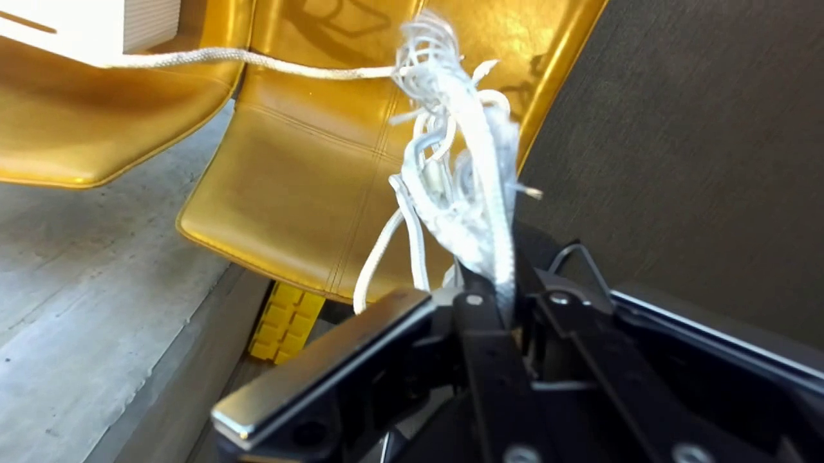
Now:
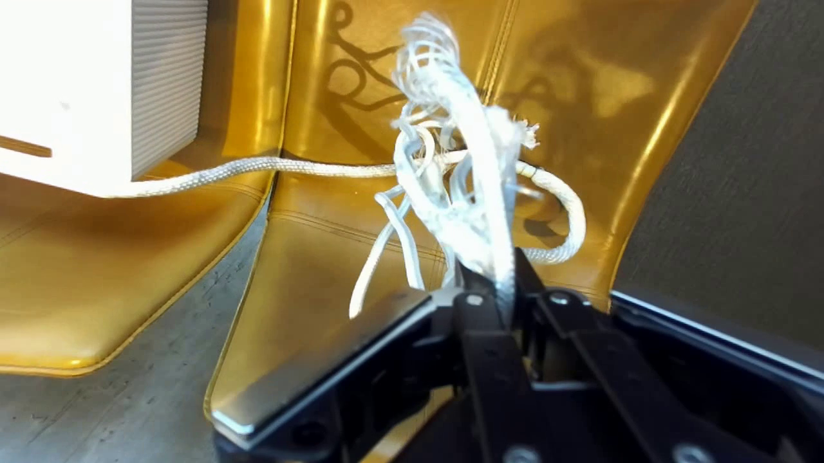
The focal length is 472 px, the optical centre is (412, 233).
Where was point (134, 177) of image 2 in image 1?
[125, 51]
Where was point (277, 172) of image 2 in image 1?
[244, 67]
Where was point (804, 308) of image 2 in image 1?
[723, 257]
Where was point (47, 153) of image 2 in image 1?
[53, 31]
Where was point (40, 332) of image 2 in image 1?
[50, 158]
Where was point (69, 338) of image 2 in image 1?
[74, 164]
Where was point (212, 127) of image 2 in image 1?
[190, 24]
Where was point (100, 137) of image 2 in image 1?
[98, 14]
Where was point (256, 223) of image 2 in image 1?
[225, 111]
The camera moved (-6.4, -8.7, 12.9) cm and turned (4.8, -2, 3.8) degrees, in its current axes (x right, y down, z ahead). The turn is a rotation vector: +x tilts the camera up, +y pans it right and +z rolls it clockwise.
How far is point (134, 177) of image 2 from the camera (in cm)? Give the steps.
In image 1: (125, 51)
Lens distortion: small
Corrected for the turn = (125, 51) rotated by (-4.8, 2, -3.8) degrees = (145, 116)
Disparity in y = 116 - 177 = -61 px
Pixels from centre = 116 - 233 = -117 px
Depth = (focal length * move down - pixels from centre * move ahead) / disparity = (472 * (-8.7) - (-117) * 12.9) / (-61) = (-4106.4 - (-1509.3)) / (-61) = -2597.1 / (-61) = 42.6 cm
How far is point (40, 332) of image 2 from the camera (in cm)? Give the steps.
In image 1: (50, 158)
Lens distortion: small
Corrected for the turn = (50, 158) rotated by (-4.8, 2, -3.8) degrees = (75, 222)
Disparity in y = 222 - 332 = -110 px
Pixels from centre = 222 - 233 = -11 px
Depth = (focal length * move down - pixels from centre * move ahead) / disparity = (472 * (-8.7) - (-11) * 12.9) / (-110) = (-4106.4 - (-141.9)) / (-110) = -3964.5 / (-110) = 36.0 cm
